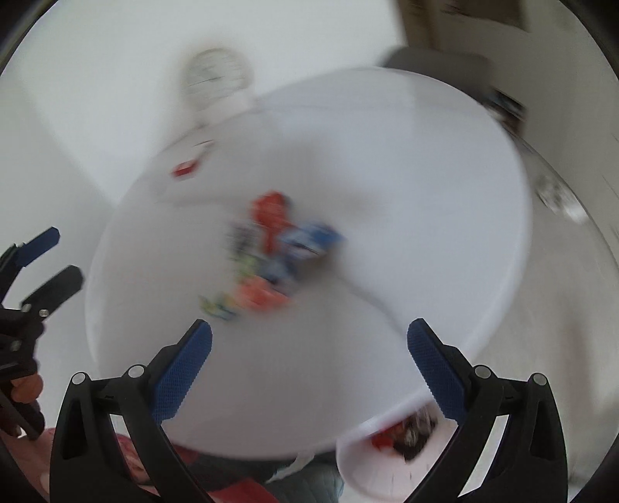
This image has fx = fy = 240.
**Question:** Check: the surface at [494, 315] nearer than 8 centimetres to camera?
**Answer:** Nope.

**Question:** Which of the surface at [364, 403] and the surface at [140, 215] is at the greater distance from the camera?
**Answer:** surface at [140, 215]

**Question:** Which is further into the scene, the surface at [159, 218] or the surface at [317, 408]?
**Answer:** surface at [159, 218]

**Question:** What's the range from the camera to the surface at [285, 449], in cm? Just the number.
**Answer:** 17.3

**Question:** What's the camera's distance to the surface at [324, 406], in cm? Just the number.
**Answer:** 18.9

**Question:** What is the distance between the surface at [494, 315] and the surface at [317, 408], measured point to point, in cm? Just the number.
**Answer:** 19.4

